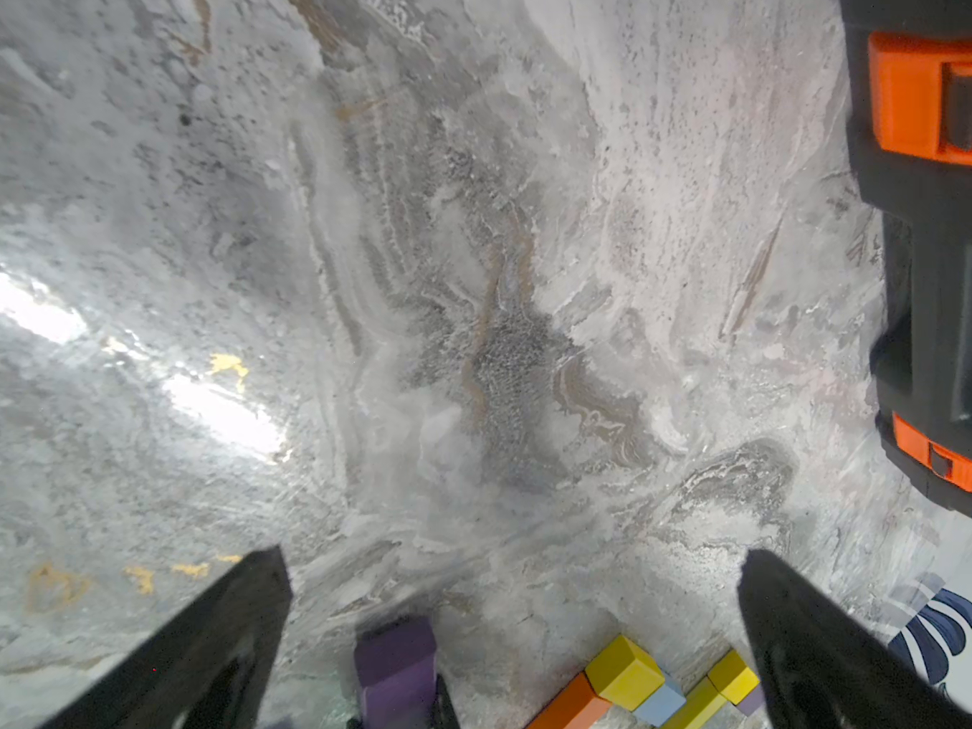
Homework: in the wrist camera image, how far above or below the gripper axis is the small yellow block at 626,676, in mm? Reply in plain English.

Looks like 220 millimeters down.

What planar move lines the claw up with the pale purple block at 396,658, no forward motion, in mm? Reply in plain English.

Move the gripper 46 millimeters left and 112 millimeters down.

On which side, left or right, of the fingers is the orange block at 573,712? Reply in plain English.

Right, no doubt.

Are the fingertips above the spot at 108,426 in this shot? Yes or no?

No.

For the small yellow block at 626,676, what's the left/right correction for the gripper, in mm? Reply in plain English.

67 millimeters right.

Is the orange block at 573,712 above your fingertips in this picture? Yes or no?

No.

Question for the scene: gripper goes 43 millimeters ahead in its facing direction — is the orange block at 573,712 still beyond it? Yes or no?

Yes.

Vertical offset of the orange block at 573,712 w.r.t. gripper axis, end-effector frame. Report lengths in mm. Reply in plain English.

Looks like 233 millimeters down.

